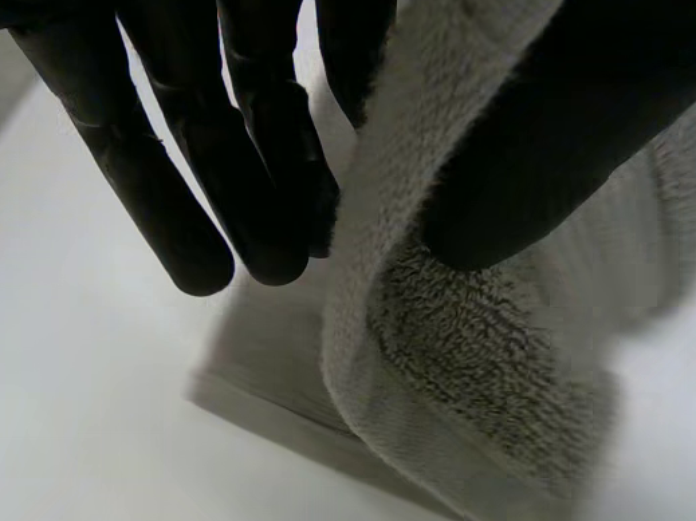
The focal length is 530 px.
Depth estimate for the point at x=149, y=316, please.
337 mm.
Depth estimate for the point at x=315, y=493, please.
234 mm.
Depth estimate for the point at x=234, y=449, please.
264 mm.
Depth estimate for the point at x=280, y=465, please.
248 mm.
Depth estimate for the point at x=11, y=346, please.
400 mm.
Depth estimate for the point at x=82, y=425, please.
323 mm.
